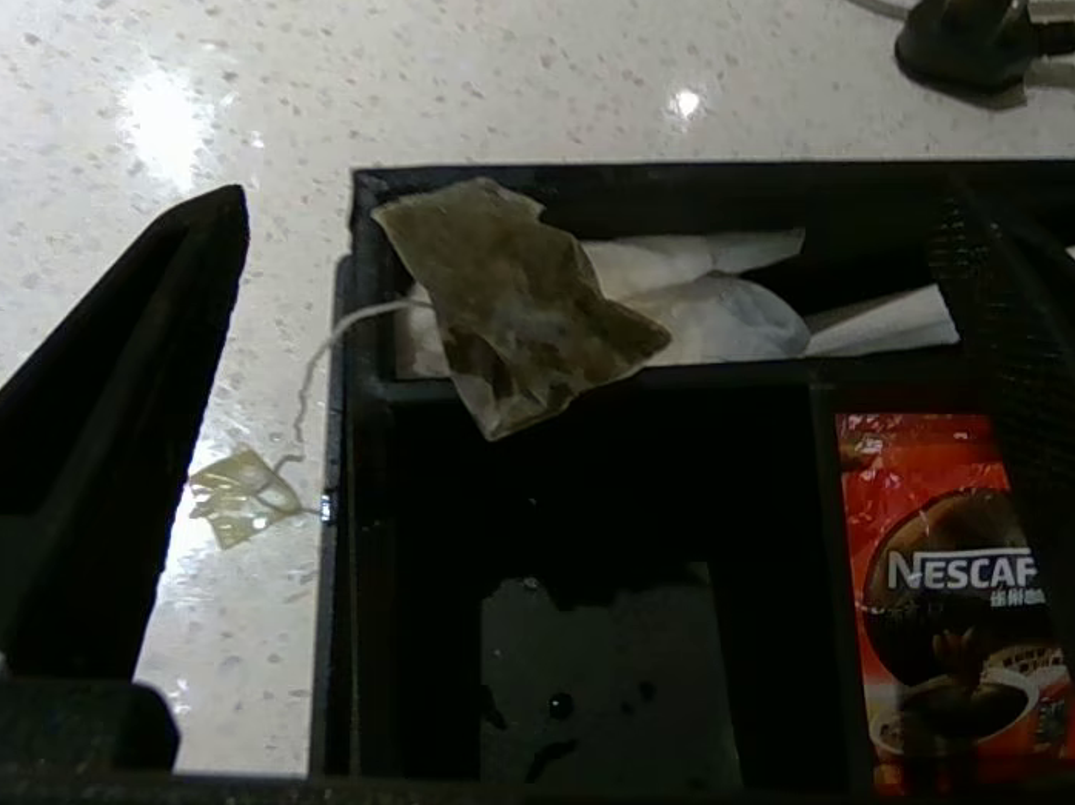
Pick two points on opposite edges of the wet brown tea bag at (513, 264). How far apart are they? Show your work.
Actual size ~ 3.9 cm
Edges: (471, 180), (578, 393)
Size in pixels = sqrt((578 - 471)**2 + (393 - 180)**2) = 238 px
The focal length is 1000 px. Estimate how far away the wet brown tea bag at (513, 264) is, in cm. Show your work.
Distance from the camera = focal length * actual size / size in pixels = 1000 * 3.9 / 238 = 16.4 cm
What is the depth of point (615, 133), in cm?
29.6
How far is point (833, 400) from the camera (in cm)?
18.2
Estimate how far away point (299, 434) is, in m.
0.245
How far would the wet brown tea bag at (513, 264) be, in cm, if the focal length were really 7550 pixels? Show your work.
Distance from the camera = focal length * actual size / size in pixels = 7550 * 3.9 / 238 = 123.7 cm
